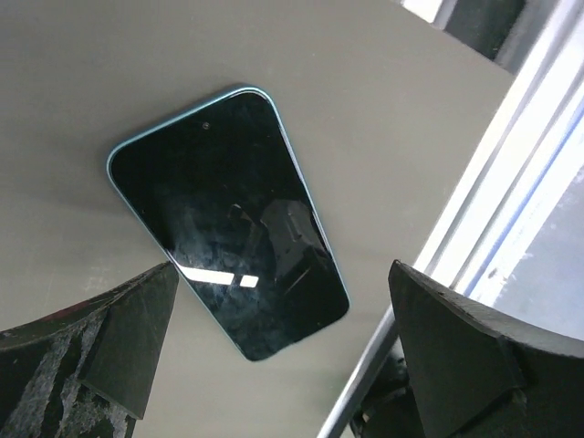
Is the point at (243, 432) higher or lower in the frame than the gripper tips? Lower.
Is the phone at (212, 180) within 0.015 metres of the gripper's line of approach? No.
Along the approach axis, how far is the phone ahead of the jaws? 0.032 metres.
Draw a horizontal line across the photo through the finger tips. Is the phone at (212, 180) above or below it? Above.
